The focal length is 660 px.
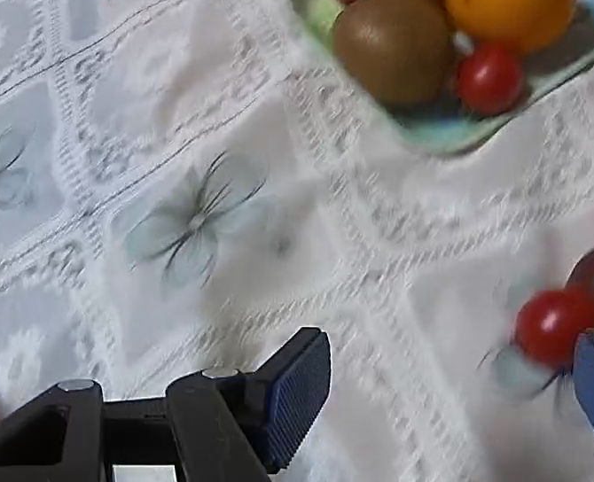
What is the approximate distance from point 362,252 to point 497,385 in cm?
8.2

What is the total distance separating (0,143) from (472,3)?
29.5cm

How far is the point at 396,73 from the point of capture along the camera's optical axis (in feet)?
0.991

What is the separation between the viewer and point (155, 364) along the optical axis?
0.267 meters

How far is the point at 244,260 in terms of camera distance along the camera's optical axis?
287mm

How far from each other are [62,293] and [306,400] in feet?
0.797

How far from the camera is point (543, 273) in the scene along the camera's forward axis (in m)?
0.269

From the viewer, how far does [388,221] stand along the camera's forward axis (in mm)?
295

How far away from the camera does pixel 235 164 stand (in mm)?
315

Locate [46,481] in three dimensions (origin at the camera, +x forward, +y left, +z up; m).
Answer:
(0.074, 0.032, -0.029)

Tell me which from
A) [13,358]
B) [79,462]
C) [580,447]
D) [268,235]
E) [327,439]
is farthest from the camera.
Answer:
[13,358]

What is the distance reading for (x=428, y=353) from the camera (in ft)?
0.862

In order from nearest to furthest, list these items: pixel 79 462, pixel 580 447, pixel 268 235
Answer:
pixel 79 462 → pixel 580 447 → pixel 268 235

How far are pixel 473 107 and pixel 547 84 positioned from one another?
43 mm

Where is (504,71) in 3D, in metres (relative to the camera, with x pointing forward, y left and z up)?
(0.299, -0.098, 0.082)

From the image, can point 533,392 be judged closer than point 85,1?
Yes

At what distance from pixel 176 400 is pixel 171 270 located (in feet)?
0.640

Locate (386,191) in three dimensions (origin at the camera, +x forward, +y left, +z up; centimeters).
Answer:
(30.4, -4.1, 2.3)

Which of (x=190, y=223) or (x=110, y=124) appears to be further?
(x=110, y=124)

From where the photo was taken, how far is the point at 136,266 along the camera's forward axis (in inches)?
11.54

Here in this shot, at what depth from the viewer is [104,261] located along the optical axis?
0.306 metres

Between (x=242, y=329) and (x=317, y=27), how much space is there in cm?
17.3

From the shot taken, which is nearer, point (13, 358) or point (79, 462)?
point (79, 462)
